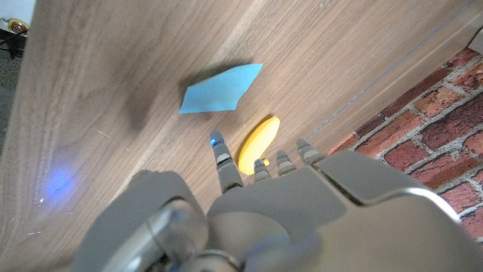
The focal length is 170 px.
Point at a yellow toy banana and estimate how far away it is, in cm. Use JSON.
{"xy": [259, 142], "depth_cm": 29.6}
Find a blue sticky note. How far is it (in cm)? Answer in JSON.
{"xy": [219, 89], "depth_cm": 19.4}
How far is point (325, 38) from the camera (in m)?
0.22
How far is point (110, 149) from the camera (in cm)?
19.2
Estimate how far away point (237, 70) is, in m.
0.18
